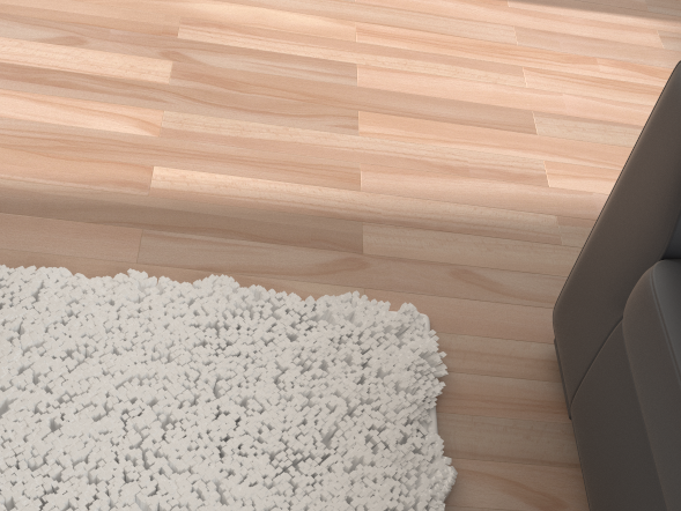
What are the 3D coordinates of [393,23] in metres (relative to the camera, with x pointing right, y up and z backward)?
(0.13, 0.57, -2.49)

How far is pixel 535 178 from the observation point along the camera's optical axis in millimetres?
2187

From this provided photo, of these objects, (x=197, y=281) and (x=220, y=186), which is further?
(x=220, y=186)

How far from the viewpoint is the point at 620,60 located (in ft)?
8.39

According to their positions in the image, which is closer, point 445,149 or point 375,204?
point 375,204

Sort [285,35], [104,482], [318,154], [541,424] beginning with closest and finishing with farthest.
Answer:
[104,482], [541,424], [318,154], [285,35]

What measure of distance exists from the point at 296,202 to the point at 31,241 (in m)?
0.50

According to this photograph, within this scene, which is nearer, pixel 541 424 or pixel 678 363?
pixel 678 363

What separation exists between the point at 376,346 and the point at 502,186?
56 centimetres

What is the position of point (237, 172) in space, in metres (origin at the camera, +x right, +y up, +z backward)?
(-0.21, 0.17, -2.03)

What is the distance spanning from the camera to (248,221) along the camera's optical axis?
195 centimetres

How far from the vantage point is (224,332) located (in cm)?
172

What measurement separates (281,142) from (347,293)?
43 centimetres

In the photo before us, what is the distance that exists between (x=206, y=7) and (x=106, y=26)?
25 cm

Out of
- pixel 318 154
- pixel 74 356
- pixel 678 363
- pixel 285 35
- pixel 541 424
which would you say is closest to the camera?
pixel 678 363

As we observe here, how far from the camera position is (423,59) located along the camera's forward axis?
241cm

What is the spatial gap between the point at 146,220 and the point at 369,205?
442 mm

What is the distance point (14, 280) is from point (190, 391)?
1.19 ft

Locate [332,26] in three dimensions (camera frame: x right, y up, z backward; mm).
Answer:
(-20, 556, -2433)

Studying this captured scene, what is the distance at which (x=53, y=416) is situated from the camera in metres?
1.56

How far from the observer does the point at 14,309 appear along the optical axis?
1679 millimetres

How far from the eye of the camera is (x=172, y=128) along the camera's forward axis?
2087mm

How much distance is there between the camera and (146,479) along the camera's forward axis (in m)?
1.52
